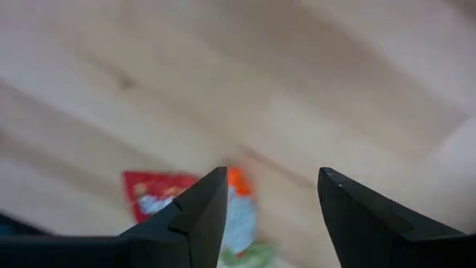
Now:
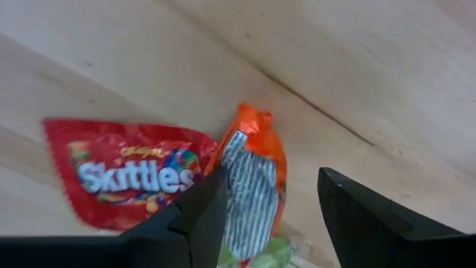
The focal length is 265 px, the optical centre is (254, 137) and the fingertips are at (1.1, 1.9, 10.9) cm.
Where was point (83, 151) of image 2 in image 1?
[143, 189]
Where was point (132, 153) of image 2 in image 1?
[171, 191]
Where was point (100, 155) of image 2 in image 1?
[153, 192]
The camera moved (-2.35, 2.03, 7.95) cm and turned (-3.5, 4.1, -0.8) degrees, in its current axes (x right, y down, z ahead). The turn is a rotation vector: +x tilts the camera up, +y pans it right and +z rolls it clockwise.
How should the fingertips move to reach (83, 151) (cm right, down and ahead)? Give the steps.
Same point in image 1: (143, 189)
Lens distortion: small
With the camera's turn undone = (143, 189) rotated by (3.5, -4.1, 0.8) degrees = (121, 172)
Disparity in x = 121 − 83 = 38 px
Pixels from centre = 121 − 254 = -133 px
Depth = (focal length × move right − pixels from centre × move ahead) / disparity = (265 × (-2.35) − (-133) × 7.95) / 38 = (-622.75 − (-1057.35)) / 38 = 434.6 / 38 = 11.4 cm
Right of the camera = (x − centre x) × depth / focal length = (83 − 254) × 11.4 / 265 = -7.4 cm
Down from the camera = (y − centre y) × depth / focal length = (151 − 137) × 11.4 / 265 = 0.6 cm
Offset = (right, down, depth) − fingertips = (-7.4, 0.6, 11.4) − (1.1, 1.9, 10.9) = (-8.5, -1.3, 0.5) cm
Between the fingers? no
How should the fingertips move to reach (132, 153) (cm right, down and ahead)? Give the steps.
Same point in image 1: (171, 191)
Lens distortion: small
With the camera's turn undone = (171, 191) rotated by (3.5, -4.1, 0.8) degrees = (150, 174)
Disparity in y = 174 − 153 = 21 px
Pixels from centre = 174 − 137 = 37 px
Depth = (focal length × move down − pixels from centre × move ahead) / disparity = (265 × 2.03 − 37 × 7.95) / 21 = (537.95 − 294.15) / 21 = 243.8 / 21 = 11.6 cm
Right of the camera = (x − centre x) × depth / focal length = (132 − 254) × 11.6 / 265 = -5.3 cm
Down from the camera = (y − centre y) × depth / focal length = (153 − 137) × 11.6 / 265 = 0.7 cm
Offset = (right, down, depth) − fingertips = (-5.3, 0.7, 11.6) − (1.1, 1.9, 10.9) = (-6.4, -1.2, 0.7) cm
Between the fingers? no
